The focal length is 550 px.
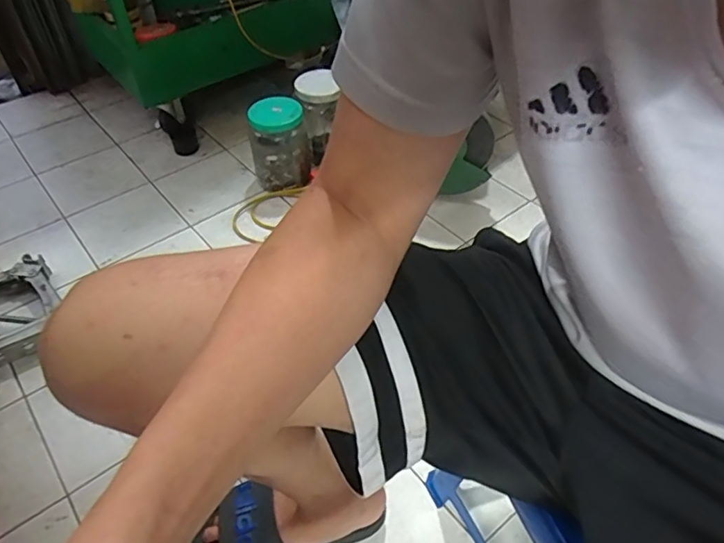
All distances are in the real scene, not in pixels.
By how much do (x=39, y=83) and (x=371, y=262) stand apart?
1728 millimetres

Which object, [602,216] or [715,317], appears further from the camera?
[602,216]

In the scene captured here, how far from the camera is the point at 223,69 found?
1.321 m

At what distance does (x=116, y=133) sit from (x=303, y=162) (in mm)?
541

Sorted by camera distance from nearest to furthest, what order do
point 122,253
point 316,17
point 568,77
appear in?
1. point 568,77
2. point 122,253
3. point 316,17

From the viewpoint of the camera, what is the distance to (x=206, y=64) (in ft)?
4.178

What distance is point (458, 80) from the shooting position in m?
0.285

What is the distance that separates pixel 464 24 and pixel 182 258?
9.38 inches

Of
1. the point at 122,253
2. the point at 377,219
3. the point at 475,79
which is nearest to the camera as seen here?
the point at 475,79

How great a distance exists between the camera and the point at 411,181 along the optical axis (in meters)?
0.330

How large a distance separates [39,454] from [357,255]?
27.02 inches

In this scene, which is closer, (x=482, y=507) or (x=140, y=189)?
(x=482, y=507)

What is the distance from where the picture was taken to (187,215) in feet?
3.725

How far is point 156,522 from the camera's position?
0.234 meters

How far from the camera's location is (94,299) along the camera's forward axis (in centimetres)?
34.8

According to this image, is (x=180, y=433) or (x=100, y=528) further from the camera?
(x=180, y=433)

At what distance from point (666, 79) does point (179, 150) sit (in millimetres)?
1229

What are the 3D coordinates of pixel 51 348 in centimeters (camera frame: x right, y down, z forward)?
(-19.6, 4.8, 33.7)

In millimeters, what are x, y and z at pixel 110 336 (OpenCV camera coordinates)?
(-155, 40, 330)

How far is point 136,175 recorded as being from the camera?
1.227m

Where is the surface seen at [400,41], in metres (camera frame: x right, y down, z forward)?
(0.019, -0.116, 0.276)

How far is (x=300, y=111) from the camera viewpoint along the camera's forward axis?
1.091 m

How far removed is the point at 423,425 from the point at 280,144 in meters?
0.818
